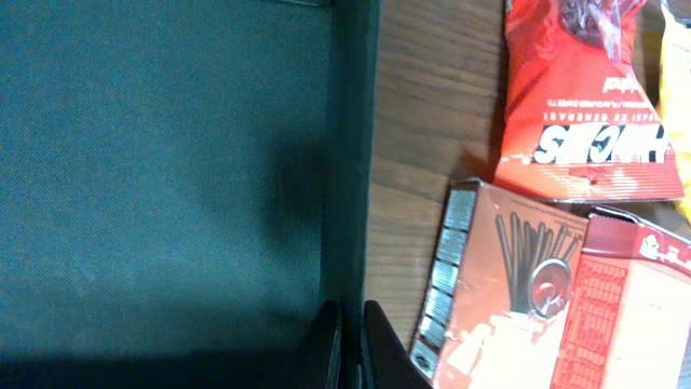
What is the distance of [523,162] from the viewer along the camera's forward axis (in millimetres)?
183

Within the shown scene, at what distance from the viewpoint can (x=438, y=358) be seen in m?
0.164

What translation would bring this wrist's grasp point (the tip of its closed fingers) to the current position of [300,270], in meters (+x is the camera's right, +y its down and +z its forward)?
(-0.020, -0.001, 0.057)

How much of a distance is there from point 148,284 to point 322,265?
7.2 centimetres

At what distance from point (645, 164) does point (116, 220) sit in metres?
0.266

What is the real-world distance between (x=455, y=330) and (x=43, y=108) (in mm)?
195

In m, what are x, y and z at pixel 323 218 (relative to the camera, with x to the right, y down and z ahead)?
(-0.011, 0.010, 0.151)

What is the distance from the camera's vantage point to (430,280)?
0.185 meters

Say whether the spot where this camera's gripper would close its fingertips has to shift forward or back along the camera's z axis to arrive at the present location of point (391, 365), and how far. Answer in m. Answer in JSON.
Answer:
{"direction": "back", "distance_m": 0.035}

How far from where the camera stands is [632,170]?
0.193m

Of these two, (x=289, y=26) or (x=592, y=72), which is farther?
(x=592, y=72)

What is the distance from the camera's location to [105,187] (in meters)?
0.139

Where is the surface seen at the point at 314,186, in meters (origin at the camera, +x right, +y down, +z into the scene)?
(-0.014, -0.004, 0.150)

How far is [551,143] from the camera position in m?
0.181

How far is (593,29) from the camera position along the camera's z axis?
177 millimetres

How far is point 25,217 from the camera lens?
0.134 m

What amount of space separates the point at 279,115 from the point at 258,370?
0.369ft

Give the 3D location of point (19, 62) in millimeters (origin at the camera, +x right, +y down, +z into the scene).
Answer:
(-120, -49, 127)

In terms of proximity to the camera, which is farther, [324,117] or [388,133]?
[388,133]

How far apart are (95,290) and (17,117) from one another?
7.2 cm

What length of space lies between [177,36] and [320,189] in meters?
0.082

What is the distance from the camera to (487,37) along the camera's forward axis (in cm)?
19.6

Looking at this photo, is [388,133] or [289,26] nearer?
[289,26]

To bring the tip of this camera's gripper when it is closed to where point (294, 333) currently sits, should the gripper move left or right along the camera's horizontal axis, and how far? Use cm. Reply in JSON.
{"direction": "left", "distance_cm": 2.3}

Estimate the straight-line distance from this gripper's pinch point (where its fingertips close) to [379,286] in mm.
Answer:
88
